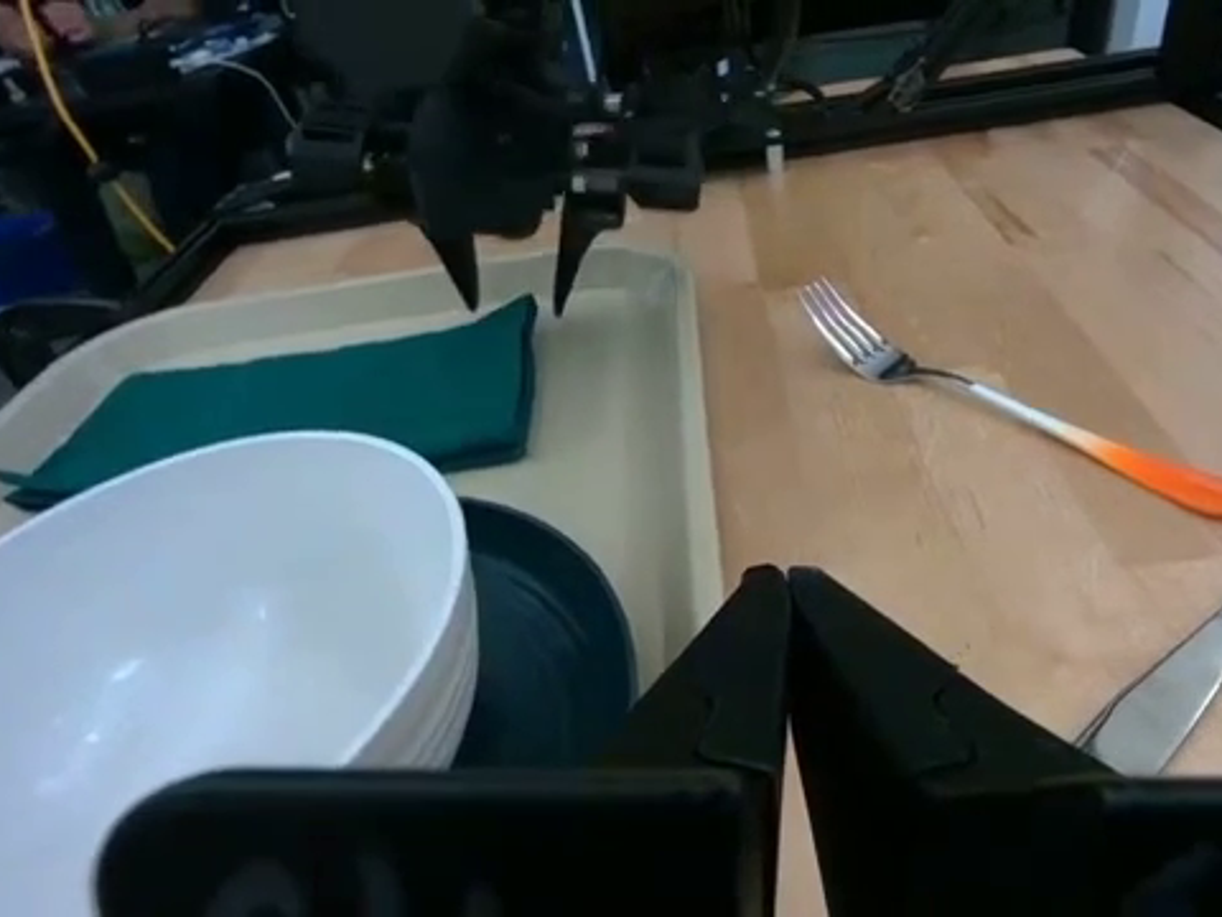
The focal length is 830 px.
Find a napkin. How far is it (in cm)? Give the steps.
Pixel: (431, 390)
Edge pixels: (5, 482), (533, 375)
Size in the image = √((533 - 5)² + (482 - 375)²) = 539 px
True size ≈ 24.4 cm
Distance from the camera = focal length × true size / size in the image = 830 × 24.4 / 539 = 37.6 cm
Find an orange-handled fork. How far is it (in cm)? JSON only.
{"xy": [1210, 495], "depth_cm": 29.3}
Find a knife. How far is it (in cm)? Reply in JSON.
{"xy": [1139, 729], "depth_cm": 23.0}
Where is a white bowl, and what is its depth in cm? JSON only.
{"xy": [199, 625], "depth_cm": 24.2}
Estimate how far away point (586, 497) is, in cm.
33.7
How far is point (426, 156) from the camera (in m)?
0.316
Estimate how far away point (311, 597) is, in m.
0.245
